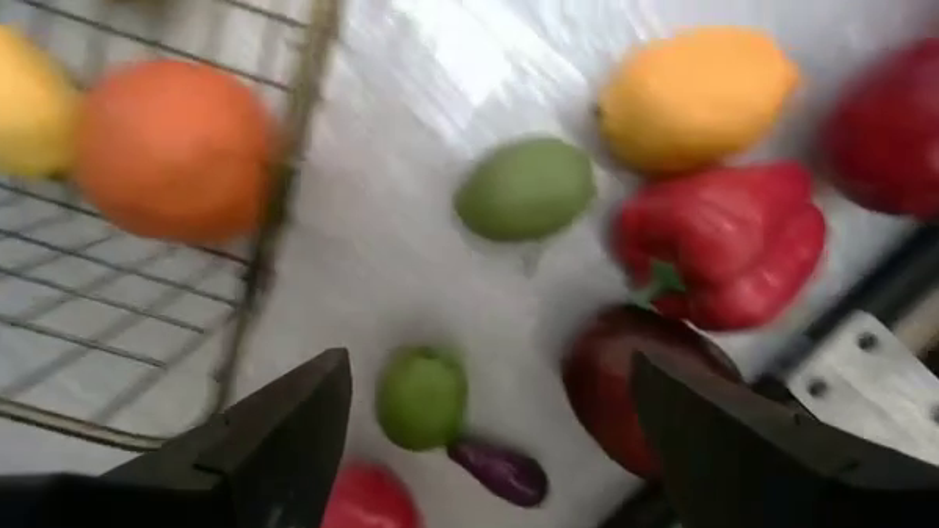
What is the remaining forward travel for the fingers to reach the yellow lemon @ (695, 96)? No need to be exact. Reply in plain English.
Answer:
The along-axis distance from the fingertips to the yellow lemon @ (695, 96) works out to 11 centimeters.
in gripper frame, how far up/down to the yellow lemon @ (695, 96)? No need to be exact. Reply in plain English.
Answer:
In the gripper's frame, the vertical correction needed to align with the yellow lemon @ (695, 96) is 6 centimeters up.
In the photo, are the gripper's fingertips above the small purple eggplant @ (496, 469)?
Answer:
Yes.
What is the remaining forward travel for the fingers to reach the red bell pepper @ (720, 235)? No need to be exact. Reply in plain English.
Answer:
The along-axis distance from the fingertips to the red bell pepper @ (720, 235) works out to 9 centimeters.
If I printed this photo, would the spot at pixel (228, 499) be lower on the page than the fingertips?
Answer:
Yes.
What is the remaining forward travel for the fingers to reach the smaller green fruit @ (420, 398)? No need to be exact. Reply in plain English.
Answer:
The along-axis distance from the fingertips to the smaller green fruit @ (420, 398) works out to 9 centimeters.
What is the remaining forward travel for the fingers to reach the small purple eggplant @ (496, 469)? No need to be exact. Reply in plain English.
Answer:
The along-axis distance from the fingertips to the small purple eggplant @ (496, 469) works out to 11 centimeters.
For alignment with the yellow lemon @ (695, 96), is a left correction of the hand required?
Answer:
No.
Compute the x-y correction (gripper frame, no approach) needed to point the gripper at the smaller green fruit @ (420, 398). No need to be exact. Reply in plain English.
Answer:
The in-plane displacement from the gripper axis to the smaller green fruit @ (420, 398) amounts to 2 centimeters left and 7 centimeters down.
